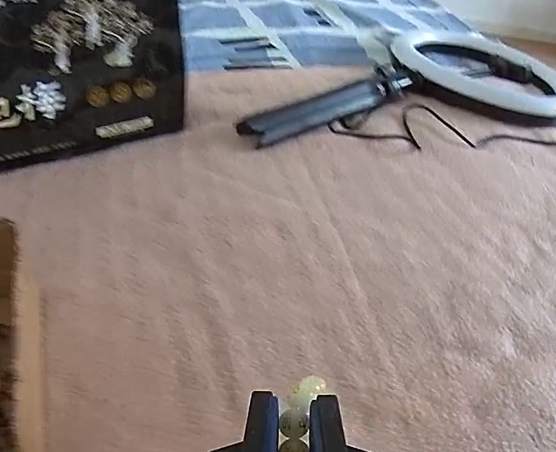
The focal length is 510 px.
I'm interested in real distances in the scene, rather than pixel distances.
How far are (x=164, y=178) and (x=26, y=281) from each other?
0.562ft

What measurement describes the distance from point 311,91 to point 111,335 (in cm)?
33.6

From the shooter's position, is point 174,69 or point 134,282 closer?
point 134,282

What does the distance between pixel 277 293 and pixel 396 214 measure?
12.4 cm

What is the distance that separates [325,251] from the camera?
346 mm

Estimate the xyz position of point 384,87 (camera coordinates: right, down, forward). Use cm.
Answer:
(10.9, -14.6, 50.9)

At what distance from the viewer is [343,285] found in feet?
1.061

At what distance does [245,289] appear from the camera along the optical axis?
0.315 meters

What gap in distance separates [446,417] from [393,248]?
13.3 cm

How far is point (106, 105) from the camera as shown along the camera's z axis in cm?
40.1

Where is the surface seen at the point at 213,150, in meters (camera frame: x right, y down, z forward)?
(-0.055, -0.065, 0.430)

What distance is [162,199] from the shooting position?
377 millimetres

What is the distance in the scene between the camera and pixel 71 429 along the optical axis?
23.4 centimetres

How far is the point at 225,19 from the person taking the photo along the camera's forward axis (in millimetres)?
736

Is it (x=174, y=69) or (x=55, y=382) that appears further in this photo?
(x=174, y=69)

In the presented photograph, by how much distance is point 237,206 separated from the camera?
37.6 cm

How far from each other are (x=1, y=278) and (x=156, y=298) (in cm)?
10.0

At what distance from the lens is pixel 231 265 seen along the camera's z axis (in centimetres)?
33.0

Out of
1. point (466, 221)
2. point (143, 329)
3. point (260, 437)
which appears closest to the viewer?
point (260, 437)

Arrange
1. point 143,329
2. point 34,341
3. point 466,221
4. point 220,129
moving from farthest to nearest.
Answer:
point 220,129
point 466,221
point 143,329
point 34,341

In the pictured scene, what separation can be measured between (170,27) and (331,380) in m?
0.304

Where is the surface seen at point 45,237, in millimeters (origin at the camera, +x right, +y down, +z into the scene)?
(-166, 6, 339)

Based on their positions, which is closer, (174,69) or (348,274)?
(348,274)
